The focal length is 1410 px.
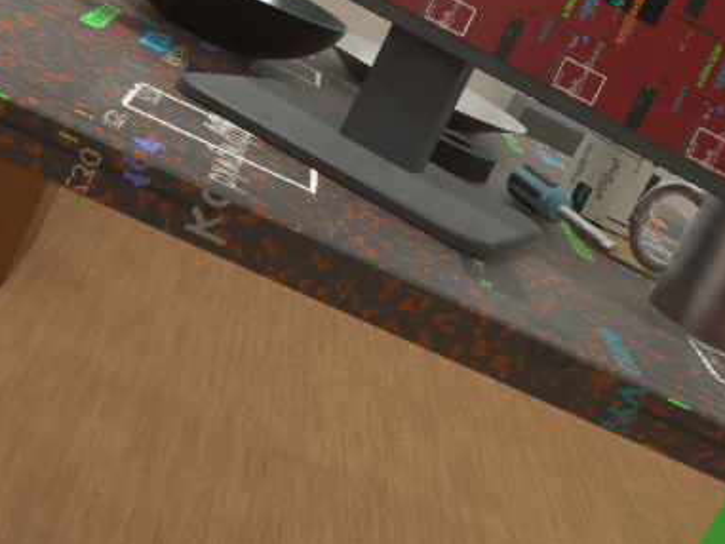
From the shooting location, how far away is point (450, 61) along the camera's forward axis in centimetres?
87.7

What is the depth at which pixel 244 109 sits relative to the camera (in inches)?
32.92

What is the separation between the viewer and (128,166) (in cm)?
67.2

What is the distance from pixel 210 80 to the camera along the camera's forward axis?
86.9 centimetres

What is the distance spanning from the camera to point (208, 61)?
3.244 feet

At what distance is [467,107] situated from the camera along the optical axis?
135.2 cm
